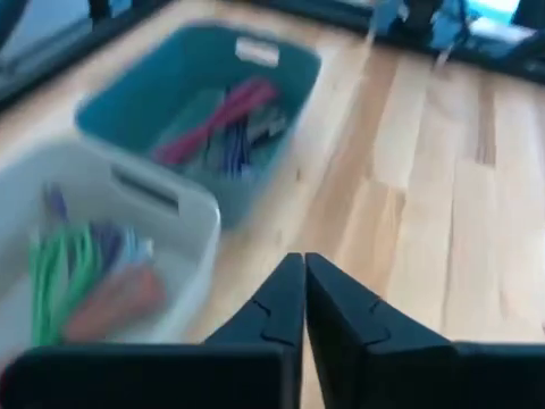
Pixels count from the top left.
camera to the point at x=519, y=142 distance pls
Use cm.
42.9 centimeters

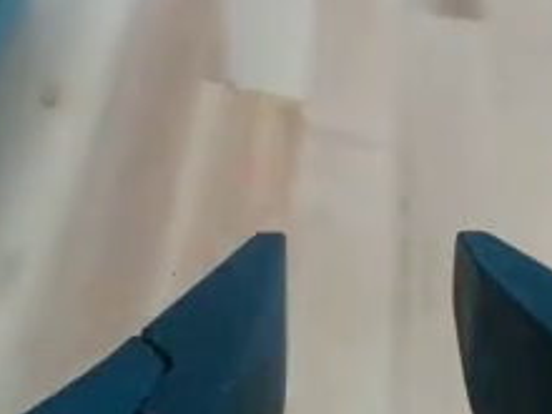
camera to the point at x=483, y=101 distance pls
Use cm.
37.5 centimeters

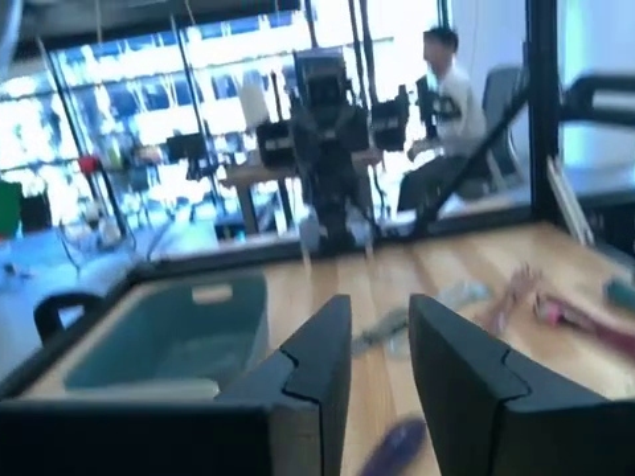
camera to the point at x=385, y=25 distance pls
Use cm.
348.1 centimeters

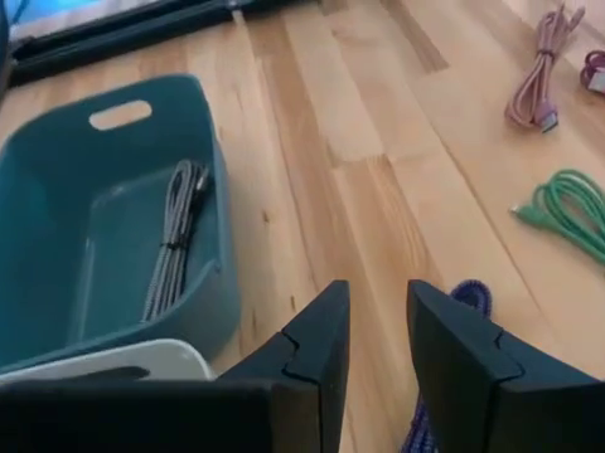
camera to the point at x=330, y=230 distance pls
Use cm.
29.1 centimeters

